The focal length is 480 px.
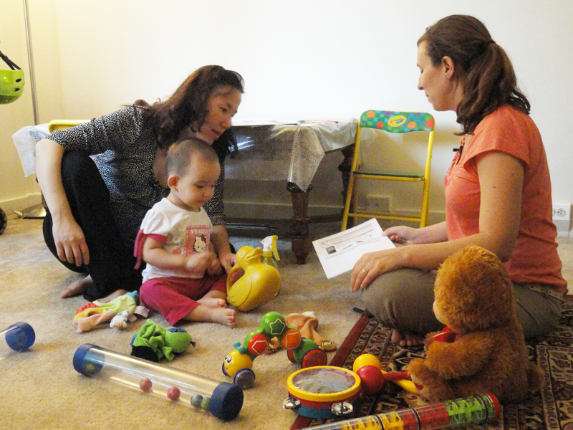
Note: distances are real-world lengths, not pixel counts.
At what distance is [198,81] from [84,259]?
24.7 inches

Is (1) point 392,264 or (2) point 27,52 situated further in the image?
(2) point 27,52

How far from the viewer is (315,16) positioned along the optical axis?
253cm

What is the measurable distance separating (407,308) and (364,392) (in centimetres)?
25

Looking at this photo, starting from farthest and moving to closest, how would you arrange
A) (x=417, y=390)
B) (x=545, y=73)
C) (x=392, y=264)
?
(x=545, y=73) → (x=392, y=264) → (x=417, y=390)

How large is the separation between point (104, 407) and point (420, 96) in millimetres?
2091

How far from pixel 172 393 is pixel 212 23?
7.52ft

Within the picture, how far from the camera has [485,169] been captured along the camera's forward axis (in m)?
0.96

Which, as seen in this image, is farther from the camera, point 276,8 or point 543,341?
point 276,8

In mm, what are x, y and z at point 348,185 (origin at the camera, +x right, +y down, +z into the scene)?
(305, -143, 2365)

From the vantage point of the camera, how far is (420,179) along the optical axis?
7.23 ft

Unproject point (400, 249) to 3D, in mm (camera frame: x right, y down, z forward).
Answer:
(250, 77, 1060)

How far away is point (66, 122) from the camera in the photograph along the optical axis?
173cm

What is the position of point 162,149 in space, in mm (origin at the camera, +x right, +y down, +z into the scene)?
(-406, -215, 1578)

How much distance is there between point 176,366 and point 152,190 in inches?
28.2

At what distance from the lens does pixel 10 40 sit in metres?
2.82

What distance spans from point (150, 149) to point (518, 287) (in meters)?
1.15

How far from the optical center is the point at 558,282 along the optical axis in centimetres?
108

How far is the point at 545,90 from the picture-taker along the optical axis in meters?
2.28

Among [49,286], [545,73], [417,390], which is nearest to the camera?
[417,390]

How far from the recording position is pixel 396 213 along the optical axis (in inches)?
101

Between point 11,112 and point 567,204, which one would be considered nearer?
point 567,204

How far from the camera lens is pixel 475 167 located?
1009 millimetres
